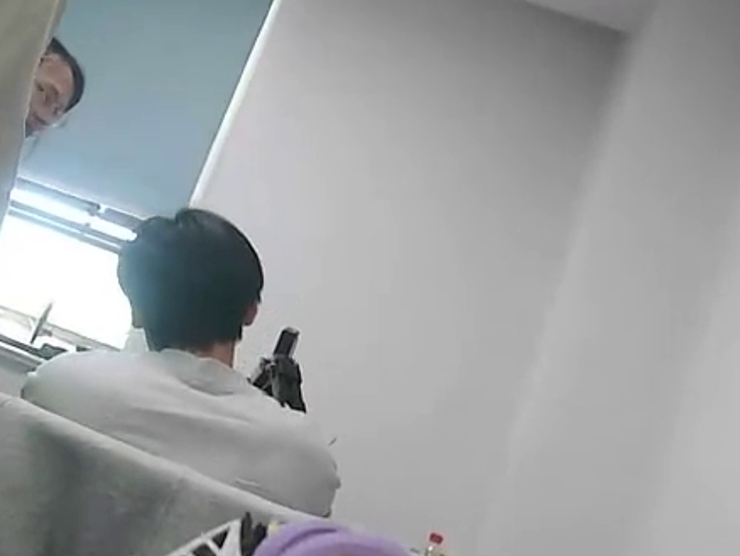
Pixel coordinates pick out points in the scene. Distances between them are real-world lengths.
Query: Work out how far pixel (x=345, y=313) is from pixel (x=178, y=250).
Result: The distance is about 125.7 centimeters.
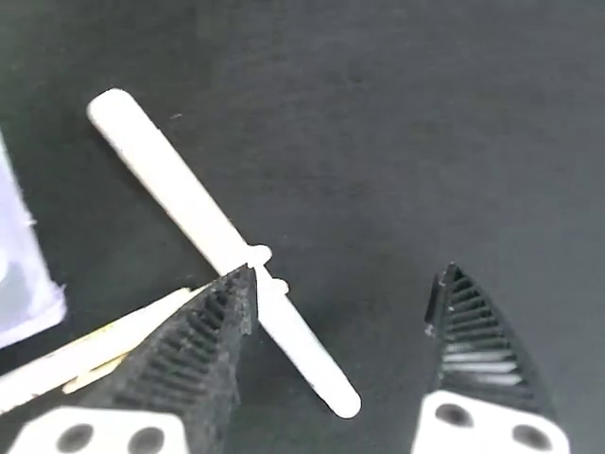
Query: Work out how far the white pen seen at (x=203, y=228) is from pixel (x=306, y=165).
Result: The distance is about 4.5 centimeters.
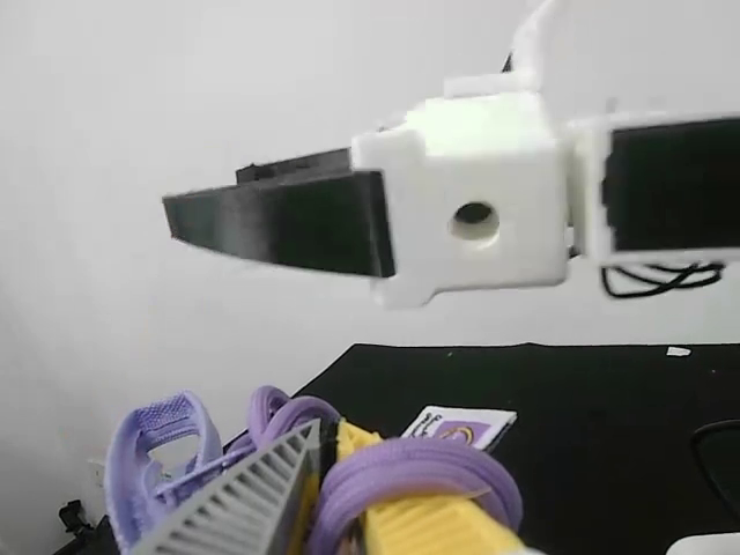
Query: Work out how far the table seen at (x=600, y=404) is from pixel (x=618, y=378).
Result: The distance is about 4.1 centimeters.
